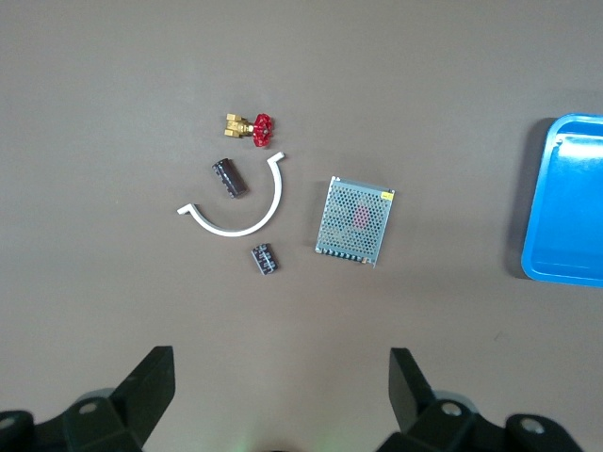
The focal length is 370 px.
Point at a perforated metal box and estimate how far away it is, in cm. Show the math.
Pixel: (356, 206)
Edge pixels: (344, 258), (363, 183)
Size in the image = sqrt((363 - 344)^2 + (258 - 183)^2) = 77 px
True size ≈ 12.4 cm
Distance = focal length * true size / size in the image = 370 * 12.4 / 77 = 59.6 cm
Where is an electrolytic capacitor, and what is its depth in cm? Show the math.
Pixel: (224, 169)
Edge pixels: (219, 160), (242, 195)
Size in the image = sqrt((242 - 219)^2 + (195 - 160)^2) = 42 px
True size ≈ 6.6 cm
Distance = focal length * true size / size in the image = 370 * 6.6 / 42 = 58.1 cm
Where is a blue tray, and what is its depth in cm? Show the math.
Pixel: (563, 237)
Edge pixels: (562, 118), (562, 282)
Size in the image = 282 - 118 = 164 px
True size ≈ 25.7 cm
Distance = focal length * true size / size in the image = 370 * 25.7 / 164 = 58.0 cm
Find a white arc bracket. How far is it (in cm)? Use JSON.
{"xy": [189, 209], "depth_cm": 60.2}
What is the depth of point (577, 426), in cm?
65.9
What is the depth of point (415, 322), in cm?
64.0
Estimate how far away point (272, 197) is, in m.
0.617
